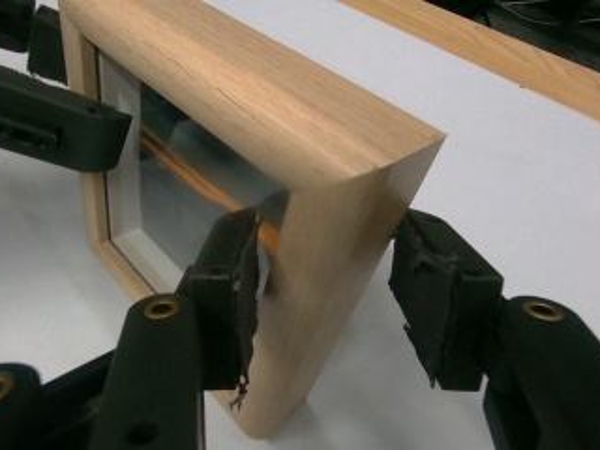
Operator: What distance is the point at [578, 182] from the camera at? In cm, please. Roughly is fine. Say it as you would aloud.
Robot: Twenty-four centimetres.
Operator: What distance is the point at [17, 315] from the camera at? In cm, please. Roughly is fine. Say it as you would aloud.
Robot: Eighteen centimetres.
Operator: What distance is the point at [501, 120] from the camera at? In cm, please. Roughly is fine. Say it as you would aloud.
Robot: Twenty-seven centimetres.
